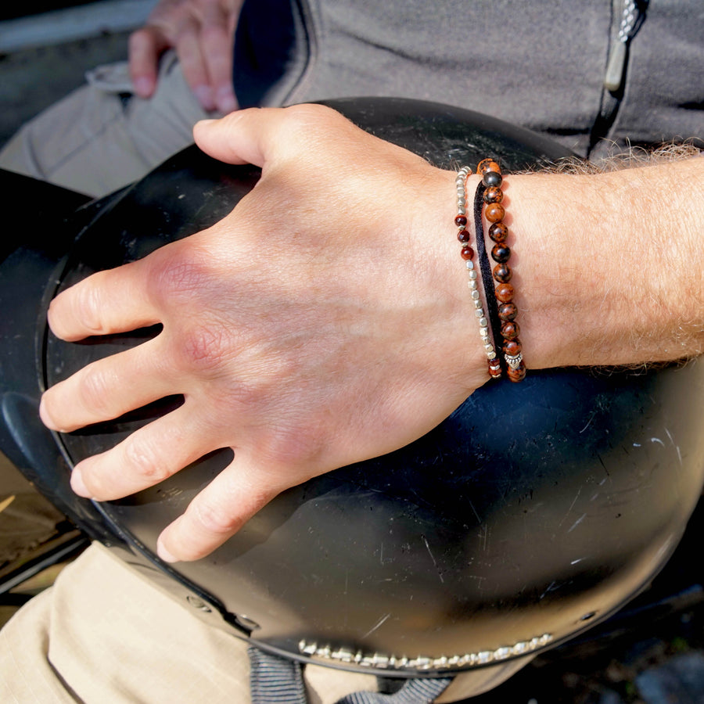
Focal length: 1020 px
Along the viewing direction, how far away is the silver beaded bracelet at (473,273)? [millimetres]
about 306 millimetres
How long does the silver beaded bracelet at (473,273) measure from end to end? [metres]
about 0.063 metres
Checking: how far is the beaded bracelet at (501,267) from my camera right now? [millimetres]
about 306 millimetres
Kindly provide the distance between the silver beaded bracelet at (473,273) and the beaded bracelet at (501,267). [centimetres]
about 0.9 centimetres
